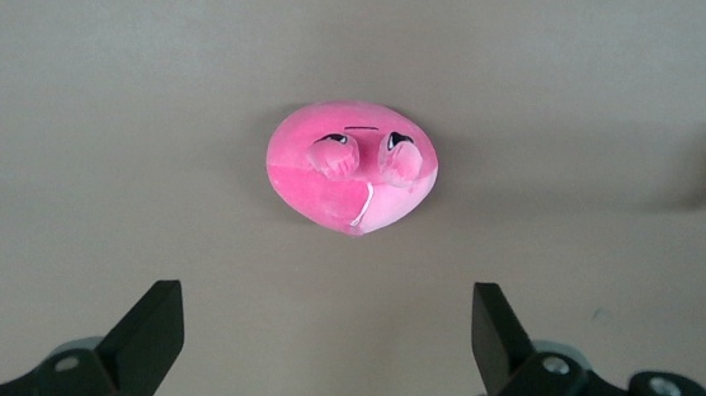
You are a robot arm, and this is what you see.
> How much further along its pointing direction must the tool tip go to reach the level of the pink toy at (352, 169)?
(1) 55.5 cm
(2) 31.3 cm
2
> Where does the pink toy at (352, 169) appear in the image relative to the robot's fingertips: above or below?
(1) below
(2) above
2
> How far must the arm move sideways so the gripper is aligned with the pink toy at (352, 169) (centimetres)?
0.4 cm to the right
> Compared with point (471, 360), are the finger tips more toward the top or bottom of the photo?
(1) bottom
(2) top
2
